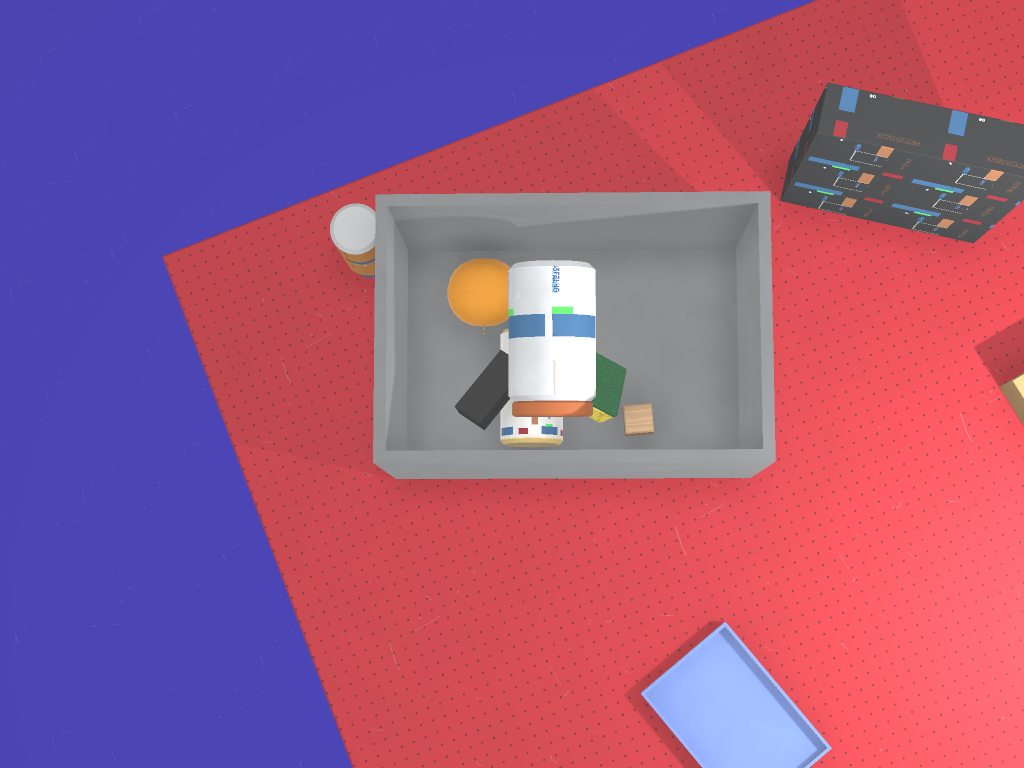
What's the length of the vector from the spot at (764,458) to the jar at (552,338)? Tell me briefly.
Around 0.23 m.
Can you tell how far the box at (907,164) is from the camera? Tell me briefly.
Depth: 1.62 m.
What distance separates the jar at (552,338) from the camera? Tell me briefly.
Approximately 1.64 m.
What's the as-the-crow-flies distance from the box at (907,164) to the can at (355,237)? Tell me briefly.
Looks like 0.55 m.
